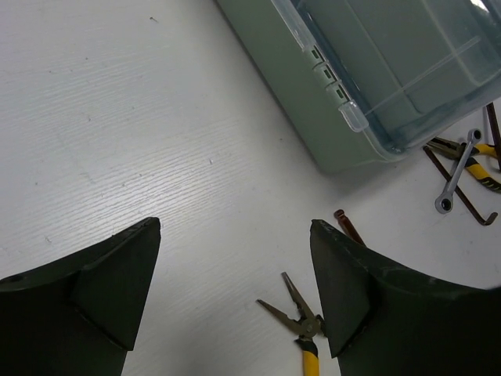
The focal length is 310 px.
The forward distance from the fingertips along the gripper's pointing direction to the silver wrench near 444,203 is 0.170 meters.
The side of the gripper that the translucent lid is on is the right.
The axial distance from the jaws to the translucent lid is 0.122 meters.
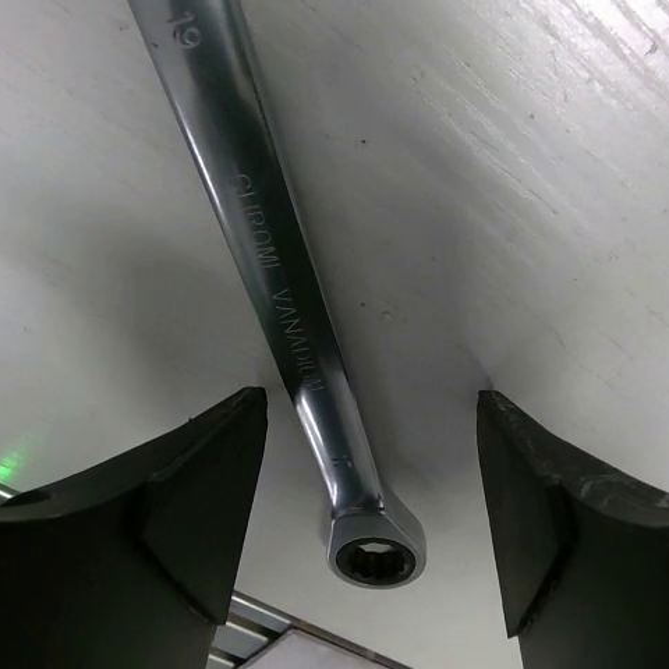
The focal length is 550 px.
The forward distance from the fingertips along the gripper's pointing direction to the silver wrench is 0.022 meters.
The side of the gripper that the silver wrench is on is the left.
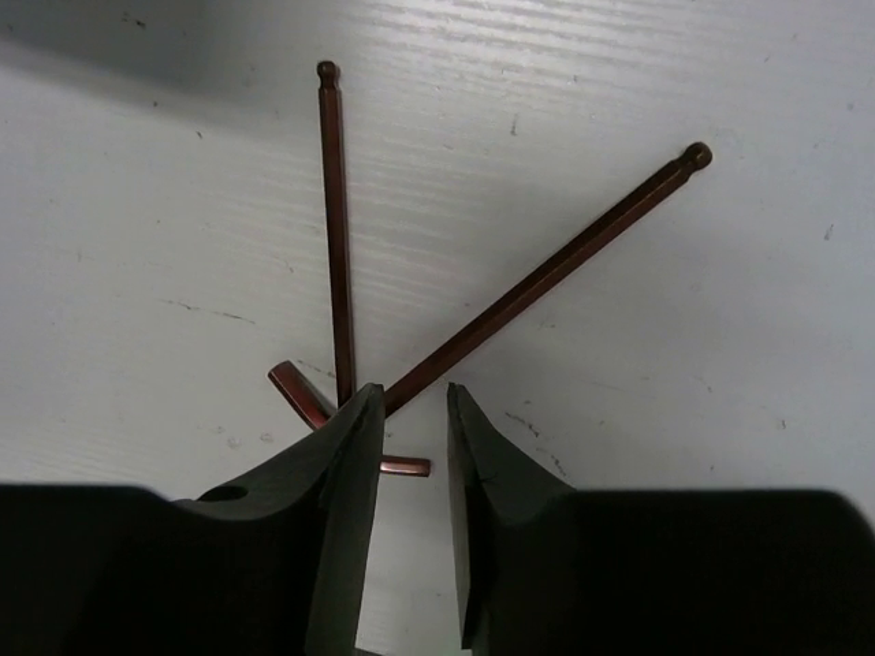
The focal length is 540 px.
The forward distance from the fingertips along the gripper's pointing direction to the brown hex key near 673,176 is 0.055 meters.
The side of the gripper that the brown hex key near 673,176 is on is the right.
